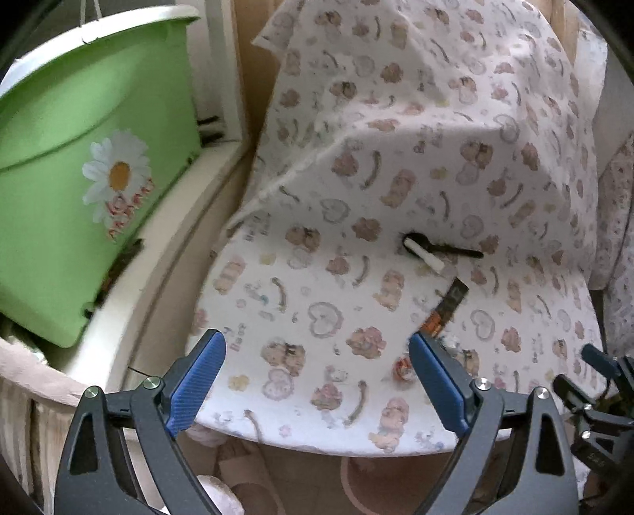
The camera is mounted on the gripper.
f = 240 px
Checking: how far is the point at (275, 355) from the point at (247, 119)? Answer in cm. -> Looks like 40.8 cm.
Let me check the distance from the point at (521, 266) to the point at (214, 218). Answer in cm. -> It's about 46.9 cm.
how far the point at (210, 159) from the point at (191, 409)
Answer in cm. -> Straight line: 39.7 cm.
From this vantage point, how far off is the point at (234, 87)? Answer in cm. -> The camera is 31.4 cm from the point at (234, 87).
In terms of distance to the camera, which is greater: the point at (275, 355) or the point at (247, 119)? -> The more distant is the point at (247, 119).
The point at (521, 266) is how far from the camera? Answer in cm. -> Roughly 25.0 cm.
